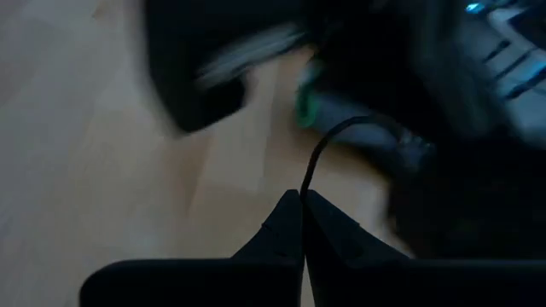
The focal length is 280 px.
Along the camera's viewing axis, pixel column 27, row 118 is 17.3 cm out.
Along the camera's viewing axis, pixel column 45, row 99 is 18.4 cm out.
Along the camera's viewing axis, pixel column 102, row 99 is 19.8 cm out.
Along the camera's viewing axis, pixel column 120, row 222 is 15.7 cm out.
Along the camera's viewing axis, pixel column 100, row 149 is 17.7 cm out.
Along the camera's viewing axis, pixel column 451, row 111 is 10.9 cm out.
